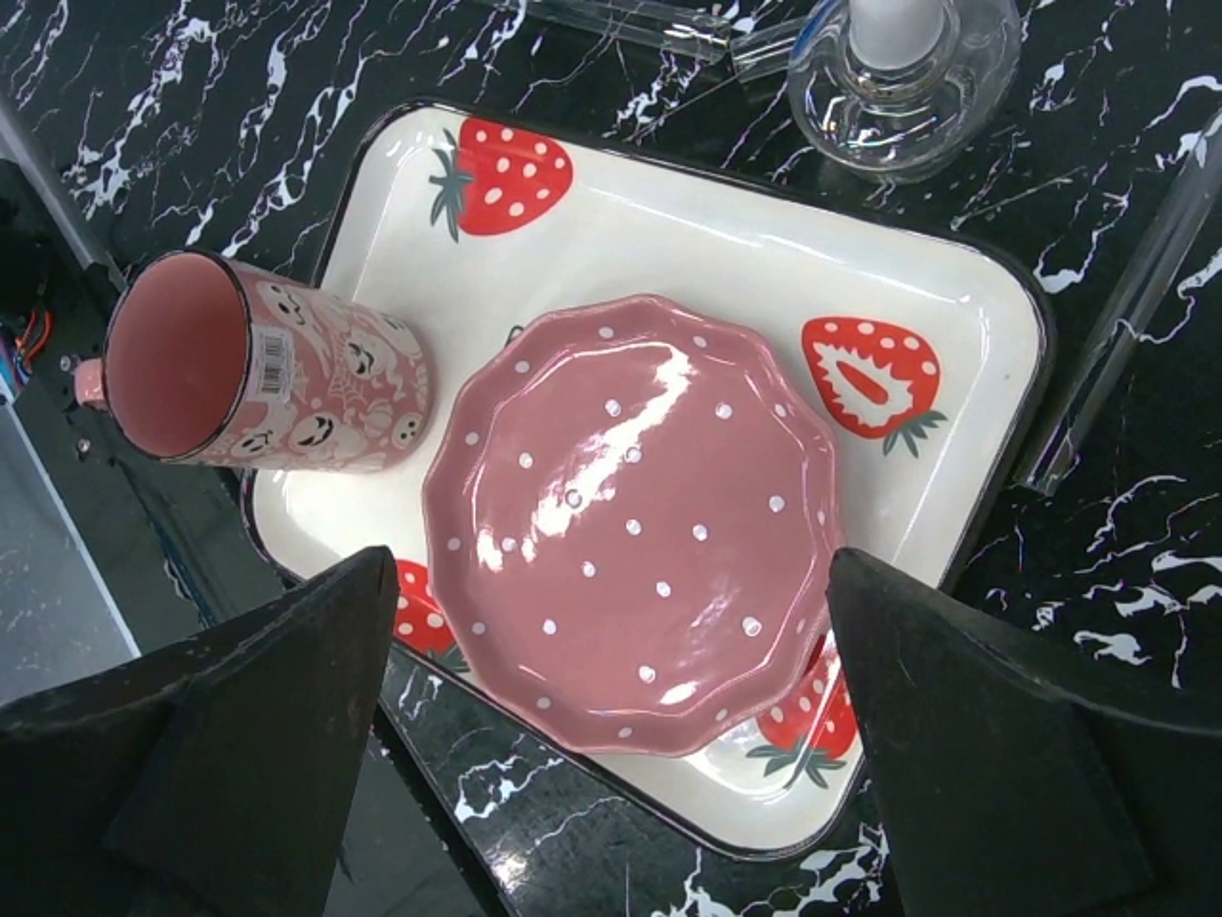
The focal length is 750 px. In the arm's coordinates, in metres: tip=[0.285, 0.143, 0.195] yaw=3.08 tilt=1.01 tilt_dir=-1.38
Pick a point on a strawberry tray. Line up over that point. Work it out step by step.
Strawberry tray: at (478, 224)
Going straight down, the gripper lands at: (767, 546)
Gap right in the image: about -0.145 m
Gap up in the image: about 0.163 m
Image right, in the arm's axes = (cos(yaw), sin(yaw)) = (cos(3.08), sin(3.08)) = (-0.998, 0.062)
Image up, in the arm's axes = (-sin(yaw), cos(yaw)) = (-0.062, -0.998)
Move = gap right * image right + gap up * image up = -0.145 * (-0.998, 0.062) + 0.163 * (-0.062, -0.998) = (0.135, -0.172) m
Target = tip + move = (0.285, 0.143) + (0.135, -0.172) = (0.420, -0.029) m
Distance to move = sqrt(0.135^2 + (-0.172)^2) = 0.219 m
Lined up before moving (within 0.02 m)? 0.219 >= 0.02, so no
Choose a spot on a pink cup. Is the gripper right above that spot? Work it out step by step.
Pink cup: at (239, 367)
Going straight down, the gripper lands at: (767, 546)
Gap right in the image: about -0.177 m
Gap up in the image: about 0.068 m
Image right, in the arm's axes = (cos(yaw), sin(yaw)) = (cos(3.08), sin(3.08)) = (-0.998, 0.062)
Image up, in the arm's axes = (-sin(yaw), cos(yaw)) = (-0.062, -0.998)
Move = gap right * image right + gap up * image up = -0.177 * (-0.998, 0.062) + 0.068 * (-0.062, -0.998) = (0.172, -0.079) m
Target = tip + move = (0.285, 0.143) + (0.172, -0.079) = (0.457, 0.064) m
Distance to move = sqrt(0.172^2 + (-0.079)^2) = 0.189 m
Lined up (within 0.02 m)? 0.189 >= 0.02, so no
